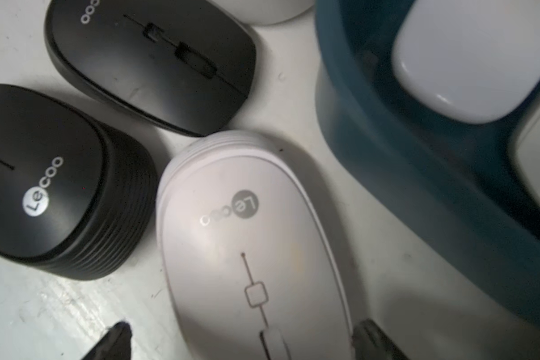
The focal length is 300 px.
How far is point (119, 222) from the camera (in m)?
0.106
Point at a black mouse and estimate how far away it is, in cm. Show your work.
Position in the image: (145, 46)
Opposite edges: (52, 0), (249, 92)
Size in pixels = sqrt((249 - 52)^2 + (92 - 0)^2) = 217 px
Actual size: about 8.8 cm
Depth = focal length * actual size / size in pixels = 300 * 8.8 / 217 = 12.2 cm
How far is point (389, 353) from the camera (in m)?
0.077
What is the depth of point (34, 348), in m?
0.122
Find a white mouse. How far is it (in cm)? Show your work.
Position in the image: (258, 297)
Opposite edges: (173, 304), (331, 252)
Size in pixels = sqrt((331 - 173)^2 + (304 - 252)^2) = 166 px
Actual size: about 5.5 cm
Depth = focal length * actual size / size in pixels = 300 * 5.5 / 166 = 9.9 cm
